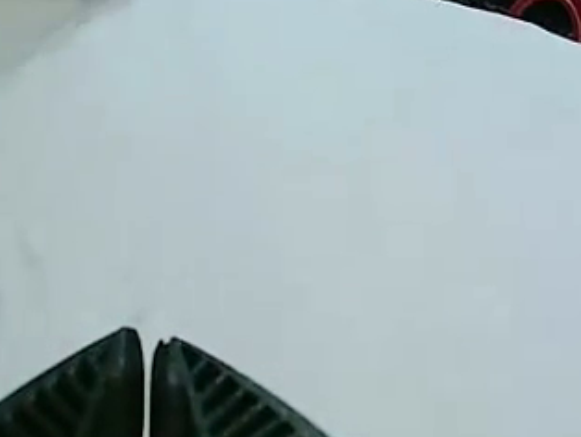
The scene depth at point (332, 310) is 30.9cm.
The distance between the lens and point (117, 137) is 32.7cm.
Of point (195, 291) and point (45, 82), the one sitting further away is point (45, 82).
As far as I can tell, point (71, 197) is 29.4cm from the camera.
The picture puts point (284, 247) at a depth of 32.2cm.
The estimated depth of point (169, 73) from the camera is 37.0cm.
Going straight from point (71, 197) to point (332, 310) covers 10.4cm.
